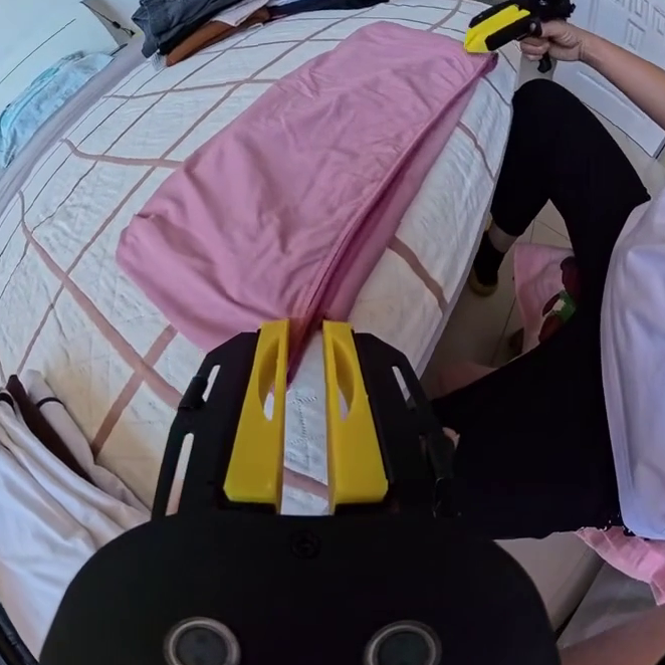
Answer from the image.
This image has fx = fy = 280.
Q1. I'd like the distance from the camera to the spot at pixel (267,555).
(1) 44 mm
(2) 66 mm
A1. (1)

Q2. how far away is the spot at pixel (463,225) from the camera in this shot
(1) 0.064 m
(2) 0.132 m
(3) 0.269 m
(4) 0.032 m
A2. (3)

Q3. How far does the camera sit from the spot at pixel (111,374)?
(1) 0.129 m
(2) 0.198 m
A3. (2)

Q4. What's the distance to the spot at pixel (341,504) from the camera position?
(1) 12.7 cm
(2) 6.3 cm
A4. (2)

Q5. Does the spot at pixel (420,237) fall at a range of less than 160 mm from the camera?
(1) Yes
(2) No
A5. (2)

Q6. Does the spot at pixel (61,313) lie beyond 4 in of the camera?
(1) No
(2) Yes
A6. (2)

